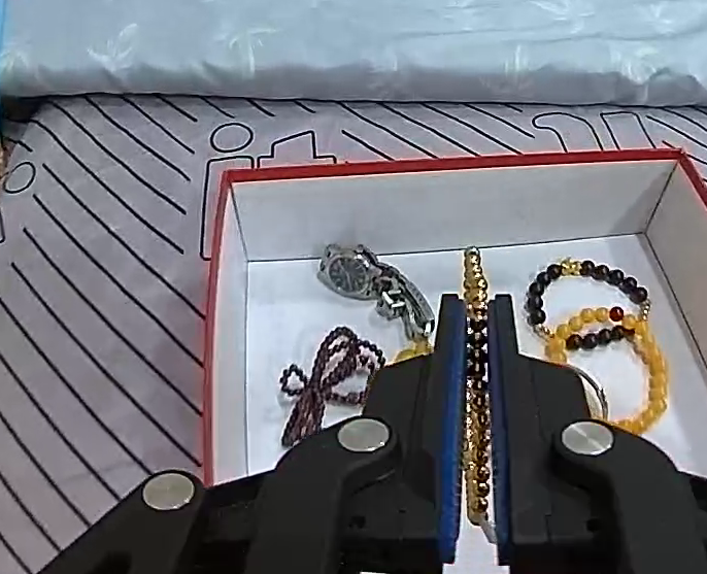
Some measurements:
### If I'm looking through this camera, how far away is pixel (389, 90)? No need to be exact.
15 in.

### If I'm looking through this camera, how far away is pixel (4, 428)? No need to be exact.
10 in.

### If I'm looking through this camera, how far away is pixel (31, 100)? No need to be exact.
15 in.

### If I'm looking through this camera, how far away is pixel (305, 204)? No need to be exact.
12 in.

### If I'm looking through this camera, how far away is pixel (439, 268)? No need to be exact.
13 in.

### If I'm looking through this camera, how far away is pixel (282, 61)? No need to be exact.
15 in.

